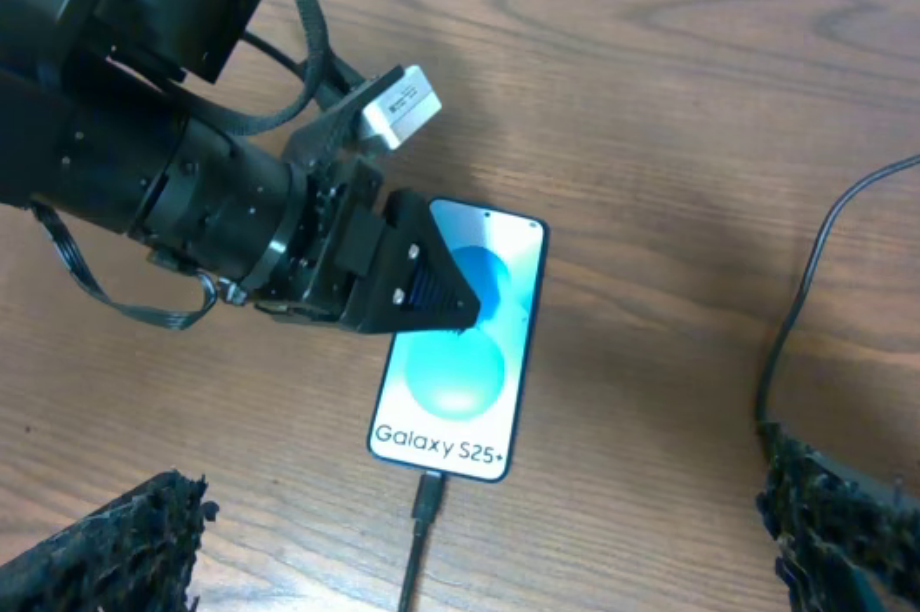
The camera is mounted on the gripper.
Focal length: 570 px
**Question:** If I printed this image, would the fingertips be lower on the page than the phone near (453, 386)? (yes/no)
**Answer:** Yes.

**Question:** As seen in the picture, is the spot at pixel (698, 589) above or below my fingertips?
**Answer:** In the picture, the spot at pixel (698, 589) is below the fingertips.

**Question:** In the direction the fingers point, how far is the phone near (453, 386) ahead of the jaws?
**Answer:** 188 millimeters along the approach axis.

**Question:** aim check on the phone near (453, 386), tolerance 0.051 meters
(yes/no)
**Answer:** no

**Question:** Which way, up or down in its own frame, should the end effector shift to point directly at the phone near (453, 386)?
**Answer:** Shift down.

